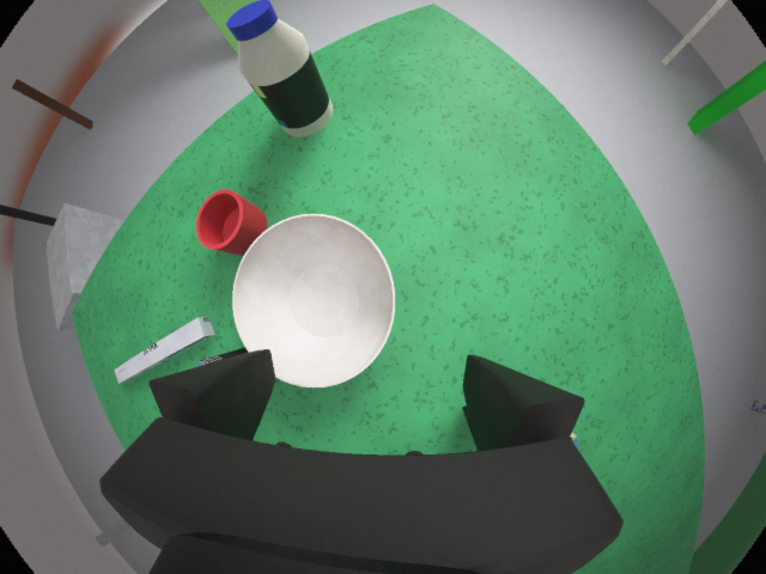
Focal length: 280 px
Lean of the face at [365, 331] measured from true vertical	42°
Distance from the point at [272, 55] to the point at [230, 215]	13.7cm
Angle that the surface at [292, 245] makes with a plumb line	39°
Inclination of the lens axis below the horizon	85°
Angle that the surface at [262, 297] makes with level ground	50°
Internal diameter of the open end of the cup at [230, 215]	4.0cm
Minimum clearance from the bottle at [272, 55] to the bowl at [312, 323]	9.0cm
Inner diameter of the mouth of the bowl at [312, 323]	10.9cm
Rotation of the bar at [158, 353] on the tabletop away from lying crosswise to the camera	24°
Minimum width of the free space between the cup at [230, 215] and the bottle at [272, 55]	7.2cm
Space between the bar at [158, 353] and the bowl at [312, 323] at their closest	5.9cm
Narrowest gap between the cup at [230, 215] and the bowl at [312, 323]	1.5cm
